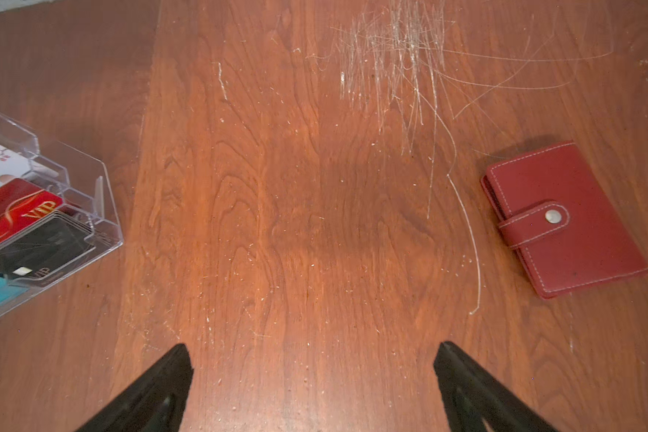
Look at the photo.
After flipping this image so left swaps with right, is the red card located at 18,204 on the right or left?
right
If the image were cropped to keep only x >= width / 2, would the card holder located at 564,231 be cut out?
no
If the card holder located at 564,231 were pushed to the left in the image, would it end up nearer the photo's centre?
yes
